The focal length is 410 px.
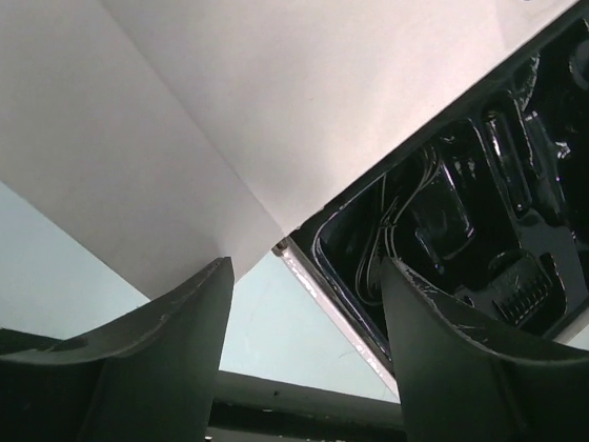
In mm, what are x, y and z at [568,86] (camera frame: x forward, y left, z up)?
(219, -154, 75)

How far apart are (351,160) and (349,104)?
0.079ft

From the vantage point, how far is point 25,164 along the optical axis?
132 mm

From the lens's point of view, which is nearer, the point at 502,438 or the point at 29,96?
the point at 502,438

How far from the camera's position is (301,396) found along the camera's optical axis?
0.30m

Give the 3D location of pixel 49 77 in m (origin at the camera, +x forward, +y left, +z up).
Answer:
(0.130, 0.078, 0.046)

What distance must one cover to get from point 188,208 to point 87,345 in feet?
0.29

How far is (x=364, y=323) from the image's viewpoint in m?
0.22

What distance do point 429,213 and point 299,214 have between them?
0.08 m

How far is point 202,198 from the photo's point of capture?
16.0 centimetres

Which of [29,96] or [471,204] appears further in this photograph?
[471,204]

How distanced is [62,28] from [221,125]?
5.8 centimetres

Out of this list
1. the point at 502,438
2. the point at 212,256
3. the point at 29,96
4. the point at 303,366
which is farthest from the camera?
the point at 303,366

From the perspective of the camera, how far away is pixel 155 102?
0.14 metres

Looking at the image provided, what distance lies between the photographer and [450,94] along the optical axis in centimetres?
18.4

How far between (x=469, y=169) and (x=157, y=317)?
0.18 m

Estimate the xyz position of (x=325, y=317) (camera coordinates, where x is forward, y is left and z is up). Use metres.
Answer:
(0.270, -0.021, -0.063)

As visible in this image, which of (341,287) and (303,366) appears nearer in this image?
(341,287)

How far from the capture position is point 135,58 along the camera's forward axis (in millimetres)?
139

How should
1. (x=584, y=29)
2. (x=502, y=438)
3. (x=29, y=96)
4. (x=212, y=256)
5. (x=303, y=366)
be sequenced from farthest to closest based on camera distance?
(x=303, y=366), (x=584, y=29), (x=212, y=256), (x=29, y=96), (x=502, y=438)

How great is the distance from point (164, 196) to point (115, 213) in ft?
0.06

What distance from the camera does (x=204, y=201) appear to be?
0.16 meters

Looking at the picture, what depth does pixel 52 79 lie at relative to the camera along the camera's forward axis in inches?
5.15
